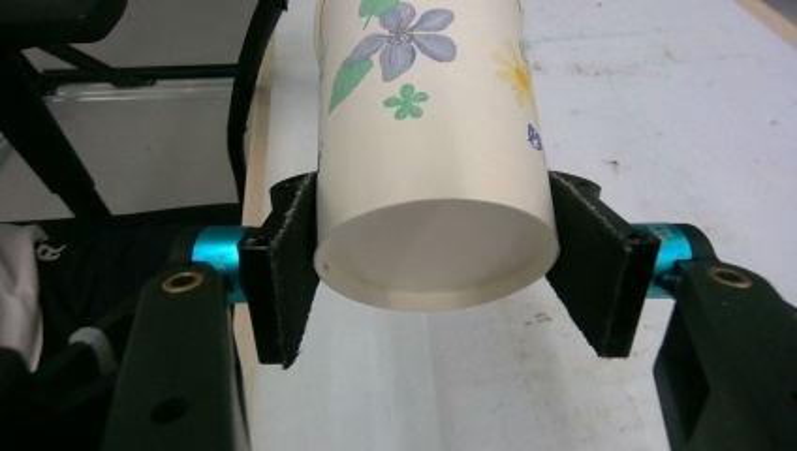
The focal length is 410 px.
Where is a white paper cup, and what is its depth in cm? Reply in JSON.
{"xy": [438, 230], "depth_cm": 8.2}
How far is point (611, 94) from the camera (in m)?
0.355
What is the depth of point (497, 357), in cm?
22.1
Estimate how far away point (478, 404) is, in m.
0.207
